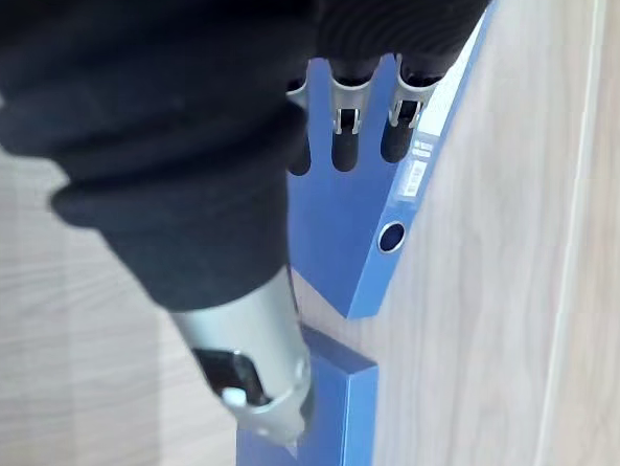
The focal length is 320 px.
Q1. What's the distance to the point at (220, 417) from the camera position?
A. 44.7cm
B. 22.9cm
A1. A. 44.7cm

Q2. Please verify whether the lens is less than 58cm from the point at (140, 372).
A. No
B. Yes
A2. B. Yes

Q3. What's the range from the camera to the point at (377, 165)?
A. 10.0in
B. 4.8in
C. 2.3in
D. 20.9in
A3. A. 10.0in

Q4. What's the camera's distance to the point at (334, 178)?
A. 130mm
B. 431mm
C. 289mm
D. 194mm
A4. C. 289mm

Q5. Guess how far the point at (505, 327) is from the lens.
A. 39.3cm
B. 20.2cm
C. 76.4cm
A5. B. 20.2cm

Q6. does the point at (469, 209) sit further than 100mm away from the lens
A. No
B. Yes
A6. B. Yes

